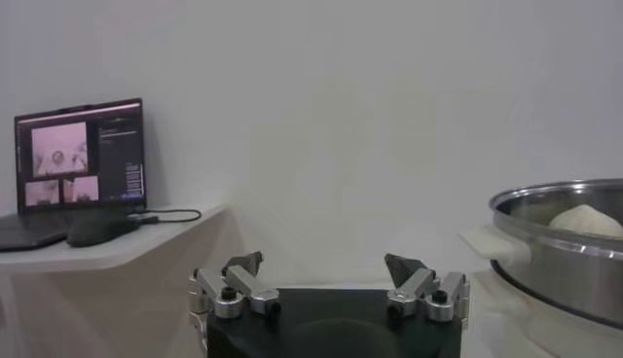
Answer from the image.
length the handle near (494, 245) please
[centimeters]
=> The longest side of the handle near (494, 245) is approximately 6.9 centimeters.
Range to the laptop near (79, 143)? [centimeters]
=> The distance from the camera to the laptop near (79, 143) is 74.6 centimeters.
